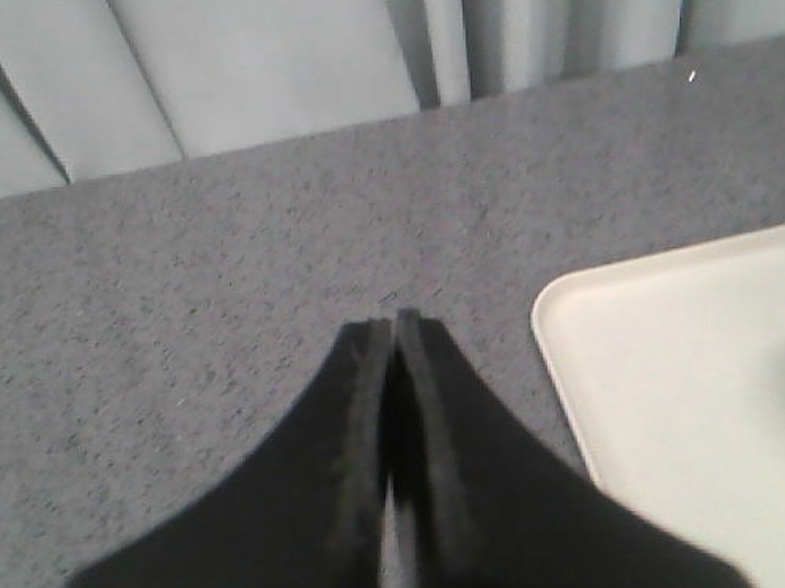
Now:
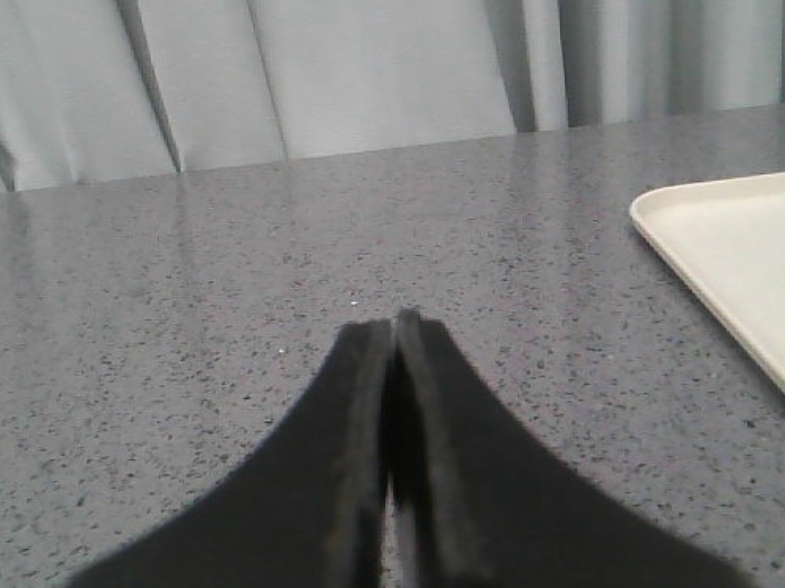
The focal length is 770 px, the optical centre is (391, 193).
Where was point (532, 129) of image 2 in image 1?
[435, 103]
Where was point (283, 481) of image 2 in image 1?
on the gripper
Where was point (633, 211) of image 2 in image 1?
[535, 319]
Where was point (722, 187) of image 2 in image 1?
[615, 270]
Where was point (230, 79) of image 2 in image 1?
[107, 91]
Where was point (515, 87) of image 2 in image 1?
[415, 62]
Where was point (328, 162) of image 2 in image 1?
[227, 165]
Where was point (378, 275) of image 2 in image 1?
hidden
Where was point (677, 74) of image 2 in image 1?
[578, 29]
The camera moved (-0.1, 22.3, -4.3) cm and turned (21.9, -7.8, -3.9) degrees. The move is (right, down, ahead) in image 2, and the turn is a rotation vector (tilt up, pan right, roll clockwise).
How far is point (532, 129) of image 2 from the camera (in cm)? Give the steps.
Same point in image 1: (435, 103)
Lens distortion: small
Corrected for the turn = (435, 103) rotated by (-21.9, 7.8, 3.9) degrees = (542, 411)
Disparity in y = 411 − 129 = 282 px
Pixels from centre = 411 − 193 = 218 px
Depth = (focal length × move down − pixels from centre × move ahead) / disparity = (770 × 22.3 − 218 × (-4.3)) / 282 = (17171 − (-937.4)) / 282 = 18108.4 / 282 = 64.2 cm
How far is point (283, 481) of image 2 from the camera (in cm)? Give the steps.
Same point in image 1: it moves with the camera, so can't triangulate
Depth ≈ 6.8 cm
